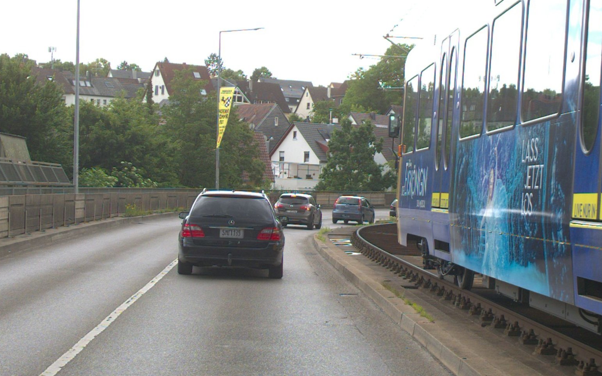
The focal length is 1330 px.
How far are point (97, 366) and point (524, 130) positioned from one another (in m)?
4.16

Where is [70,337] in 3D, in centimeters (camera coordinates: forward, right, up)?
(1316, -228, -147)

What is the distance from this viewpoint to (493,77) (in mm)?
13237

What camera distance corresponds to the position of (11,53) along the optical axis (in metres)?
74.5

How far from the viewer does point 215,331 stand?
45.9 feet

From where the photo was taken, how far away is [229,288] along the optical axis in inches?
798

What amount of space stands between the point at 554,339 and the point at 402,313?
3.74 m

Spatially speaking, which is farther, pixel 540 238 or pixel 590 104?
pixel 540 238

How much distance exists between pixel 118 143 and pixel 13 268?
184 ft

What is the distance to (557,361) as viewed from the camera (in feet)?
37.7

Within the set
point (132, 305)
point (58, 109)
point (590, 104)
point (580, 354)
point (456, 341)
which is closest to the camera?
point (590, 104)

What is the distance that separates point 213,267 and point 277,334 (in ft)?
25.4

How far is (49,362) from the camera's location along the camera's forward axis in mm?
11172

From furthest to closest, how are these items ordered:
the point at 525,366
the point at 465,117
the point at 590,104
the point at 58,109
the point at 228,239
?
the point at 58,109 → the point at 228,239 → the point at 465,117 → the point at 525,366 → the point at 590,104

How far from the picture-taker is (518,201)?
1164cm

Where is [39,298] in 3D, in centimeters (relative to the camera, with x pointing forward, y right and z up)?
(1731, -340, -143)

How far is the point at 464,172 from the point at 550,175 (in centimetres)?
425

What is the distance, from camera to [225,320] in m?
15.4

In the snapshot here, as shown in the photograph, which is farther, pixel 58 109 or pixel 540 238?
pixel 58 109

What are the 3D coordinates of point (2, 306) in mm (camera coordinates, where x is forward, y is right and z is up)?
(16216, -3650, -1438)

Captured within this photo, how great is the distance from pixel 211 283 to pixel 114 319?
6086 mm

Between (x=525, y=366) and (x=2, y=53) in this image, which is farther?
(x=2, y=53)

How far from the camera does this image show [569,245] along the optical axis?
963 centimetres
